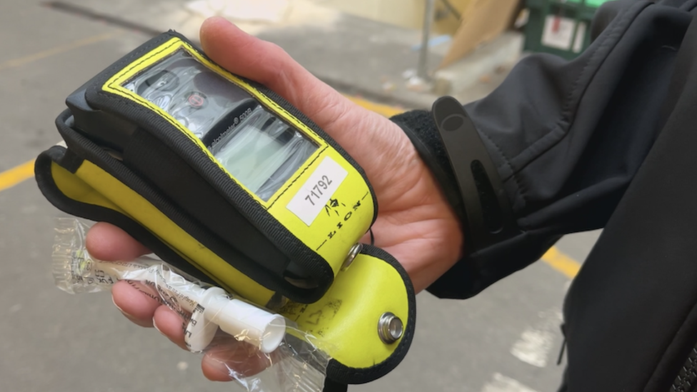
the yellow rubber device case at pixel 229,197 breadth: 0.087 meters
the yellow rubber device case at pixel 229,197 depth (from camera): 0.289 meters
